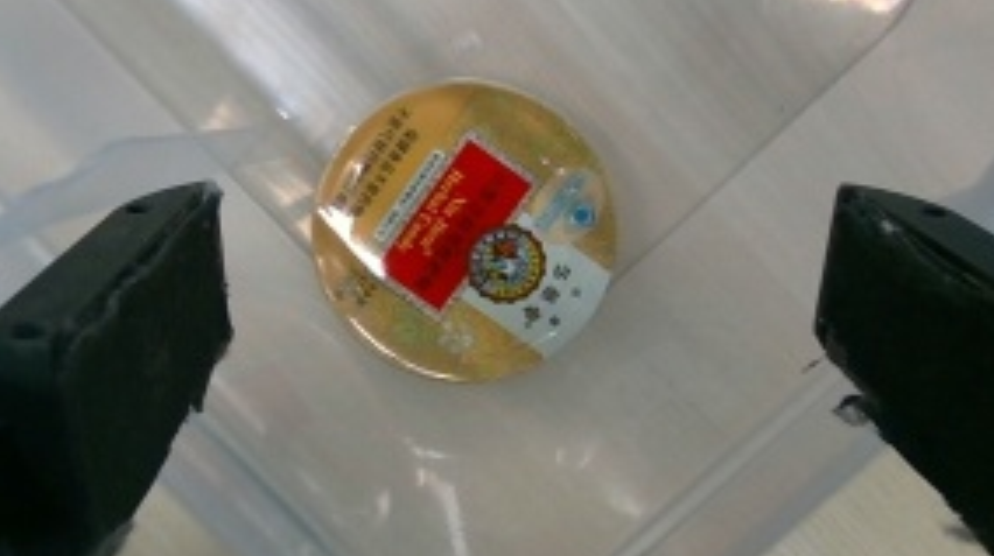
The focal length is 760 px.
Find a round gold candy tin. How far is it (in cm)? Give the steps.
Position in the image: (467, 229)
Edge pixels: (350, 135), (579, 325)
Size in the image = sqrt((579 - 350)^2 + (325 - 135)^2) = 298 px
Real size ≈ 6.7 cm
Distance from the camera = focal length * real size / size in the image = 760 * 6.7 / 298 = 17.1 cm
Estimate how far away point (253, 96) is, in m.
0.195
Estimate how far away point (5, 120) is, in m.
0.196
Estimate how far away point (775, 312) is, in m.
0.201
